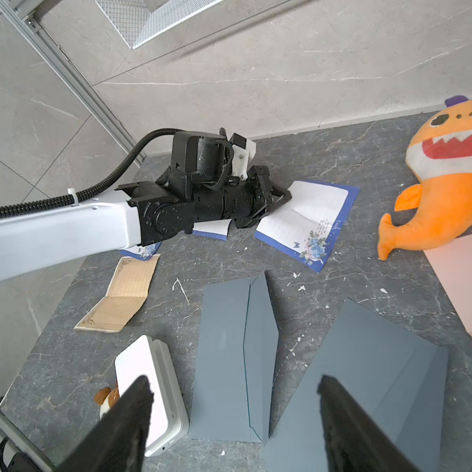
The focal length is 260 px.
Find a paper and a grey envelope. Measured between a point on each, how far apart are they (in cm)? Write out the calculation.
Paper: at (301, 228), depth ≈ 46.9 cm
Grey envelope: at (238, 340), depth ≈ 41.4 cm
Offset across the image ≈ 19.8 cm
Depth offset = 46.9 - 41.4 = 5.5 cm
Total distance = sqrt(offset across the image^2 + depth offset^2) = sqrt(19.8^2 + 5.5^2) = 20.5 cm
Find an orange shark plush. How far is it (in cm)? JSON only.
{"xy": [466, 146], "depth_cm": 32.4}
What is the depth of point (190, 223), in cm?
35.2
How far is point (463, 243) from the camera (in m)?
0.348
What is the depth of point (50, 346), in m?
0.590
